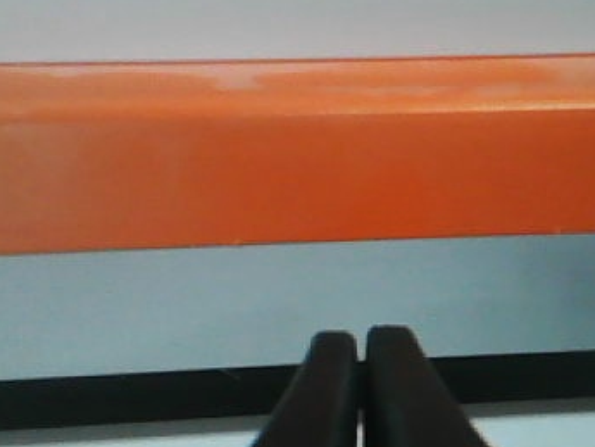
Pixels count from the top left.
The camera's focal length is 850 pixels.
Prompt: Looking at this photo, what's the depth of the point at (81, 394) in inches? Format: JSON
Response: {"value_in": 7.4}

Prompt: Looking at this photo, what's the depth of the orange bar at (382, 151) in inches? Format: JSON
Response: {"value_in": 5.0}

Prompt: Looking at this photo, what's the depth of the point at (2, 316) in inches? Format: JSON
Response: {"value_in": 7.3}

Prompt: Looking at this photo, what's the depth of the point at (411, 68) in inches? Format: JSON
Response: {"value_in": 5.3}

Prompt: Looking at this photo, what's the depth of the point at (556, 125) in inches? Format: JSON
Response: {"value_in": 5.0}

